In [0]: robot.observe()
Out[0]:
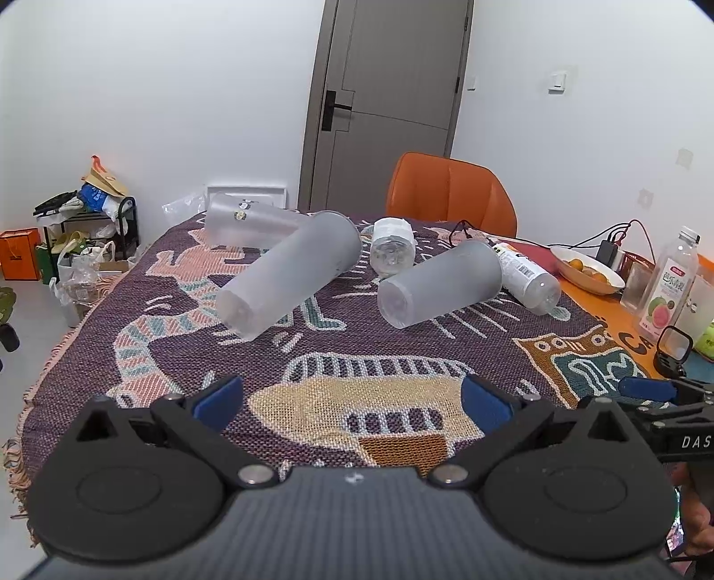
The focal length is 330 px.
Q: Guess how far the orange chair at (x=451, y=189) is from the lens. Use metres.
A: Around 1.03 metres.
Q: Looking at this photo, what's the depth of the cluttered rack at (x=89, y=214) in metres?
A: Around 1.38 metres.
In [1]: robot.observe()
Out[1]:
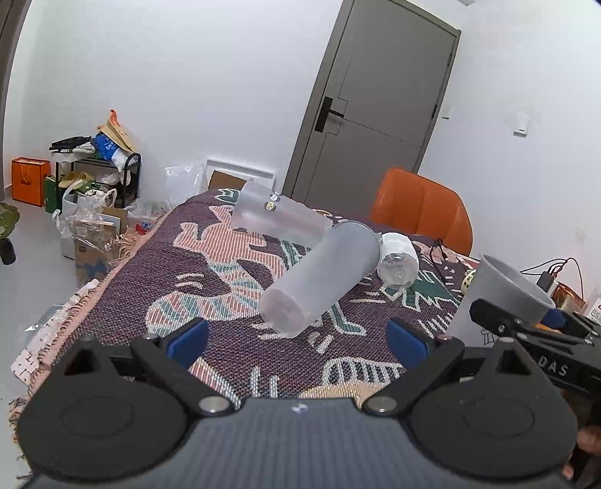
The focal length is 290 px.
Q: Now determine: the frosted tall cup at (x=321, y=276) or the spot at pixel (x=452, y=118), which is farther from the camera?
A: The spot at pixel (x=452, y=118).
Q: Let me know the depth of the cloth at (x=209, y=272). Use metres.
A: Around 0.34 metres.
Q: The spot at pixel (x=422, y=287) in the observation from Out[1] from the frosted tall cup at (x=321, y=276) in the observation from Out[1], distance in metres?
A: Around 0.26 metres.
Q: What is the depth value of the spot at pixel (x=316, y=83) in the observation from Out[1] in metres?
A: Around 1.60 metres.
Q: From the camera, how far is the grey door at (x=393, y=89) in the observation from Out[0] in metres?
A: Around 1.62 metres.
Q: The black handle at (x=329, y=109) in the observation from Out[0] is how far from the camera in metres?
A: Around 1.61 metres.
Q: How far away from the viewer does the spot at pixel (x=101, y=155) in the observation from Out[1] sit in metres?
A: Around 1.40 metres.
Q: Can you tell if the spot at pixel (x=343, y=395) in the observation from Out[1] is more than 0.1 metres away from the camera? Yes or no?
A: Yes.
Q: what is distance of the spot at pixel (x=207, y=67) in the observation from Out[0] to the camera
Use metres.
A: Around 1.34 metres.
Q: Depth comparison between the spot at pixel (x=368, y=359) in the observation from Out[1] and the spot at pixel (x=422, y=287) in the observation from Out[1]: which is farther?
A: The spot at pixel (x=422, y=287) in the observation from Out[1].
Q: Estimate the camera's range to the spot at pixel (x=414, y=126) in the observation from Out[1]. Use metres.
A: Around 1.77 metres.
